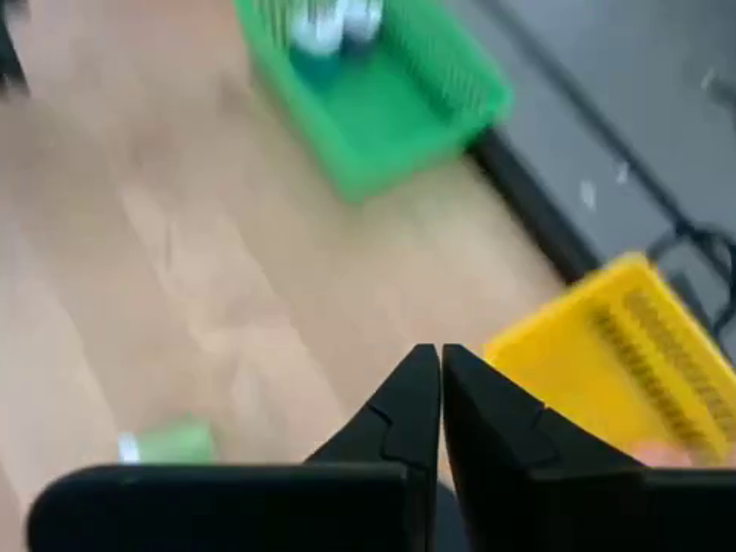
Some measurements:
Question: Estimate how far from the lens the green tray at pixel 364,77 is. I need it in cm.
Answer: Approximately 34.3 centimetres.

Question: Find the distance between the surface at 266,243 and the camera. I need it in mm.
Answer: Roughly 284 millimetres.

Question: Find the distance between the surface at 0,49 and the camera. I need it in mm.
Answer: The camera is 197 millimetres from the surface at 0,49.

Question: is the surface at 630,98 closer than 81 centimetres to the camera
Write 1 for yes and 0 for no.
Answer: 0

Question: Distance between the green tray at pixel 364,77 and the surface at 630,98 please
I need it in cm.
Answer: Around 119.1 centimetres, point to point.

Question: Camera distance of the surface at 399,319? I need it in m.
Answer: Approximately 0.277 metres.

